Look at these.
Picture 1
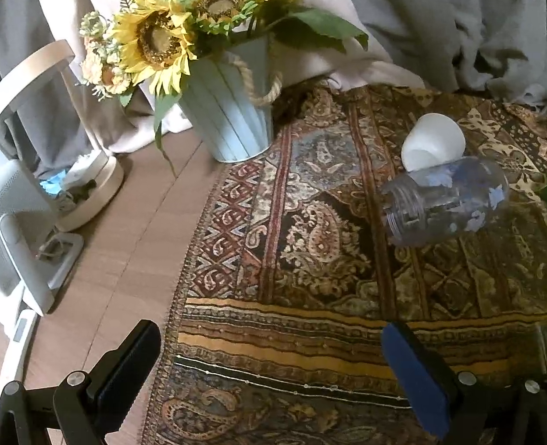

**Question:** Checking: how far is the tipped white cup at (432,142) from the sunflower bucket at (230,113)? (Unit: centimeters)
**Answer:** About 23.0 centimeters

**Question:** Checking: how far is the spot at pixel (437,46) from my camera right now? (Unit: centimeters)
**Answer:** About 29.1 centimeters

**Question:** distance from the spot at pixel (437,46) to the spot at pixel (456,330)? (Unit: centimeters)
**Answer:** About 39.5 centimeters

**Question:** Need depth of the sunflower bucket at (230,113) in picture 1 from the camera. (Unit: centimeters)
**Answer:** About 30.8 centimeters

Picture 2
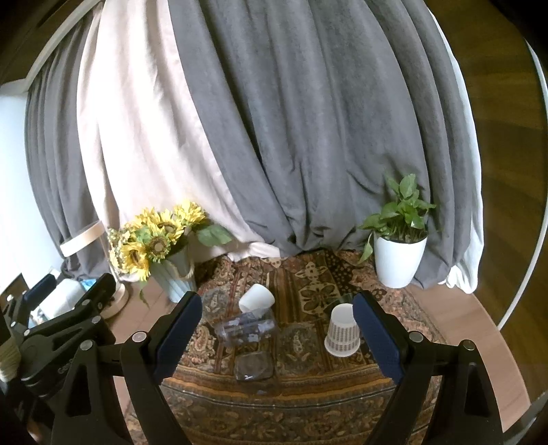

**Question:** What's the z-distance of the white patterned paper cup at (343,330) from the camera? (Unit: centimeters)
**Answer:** About 31.1 centimeters

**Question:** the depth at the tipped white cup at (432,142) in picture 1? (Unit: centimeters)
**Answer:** About 23.1 centimeters

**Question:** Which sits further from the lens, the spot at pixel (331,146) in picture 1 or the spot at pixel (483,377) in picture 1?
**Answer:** The spot at pixel (331,146) in picture 1

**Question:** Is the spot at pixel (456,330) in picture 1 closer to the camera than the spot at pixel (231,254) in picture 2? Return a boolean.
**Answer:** True

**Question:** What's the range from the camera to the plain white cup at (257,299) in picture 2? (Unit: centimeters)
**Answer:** About 44.6 centimeters

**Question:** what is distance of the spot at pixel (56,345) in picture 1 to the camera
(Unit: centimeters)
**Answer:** About 23.2 centimeters

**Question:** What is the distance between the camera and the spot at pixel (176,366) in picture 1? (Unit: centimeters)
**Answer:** About 19.5 centimeters

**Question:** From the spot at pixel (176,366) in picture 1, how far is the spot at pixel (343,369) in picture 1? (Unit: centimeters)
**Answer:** About 13.7 centimeters

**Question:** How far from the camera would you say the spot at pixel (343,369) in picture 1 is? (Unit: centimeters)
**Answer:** About 17.0 centimeters

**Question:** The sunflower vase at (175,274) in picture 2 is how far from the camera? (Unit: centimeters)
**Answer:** About 48.6 centimeters

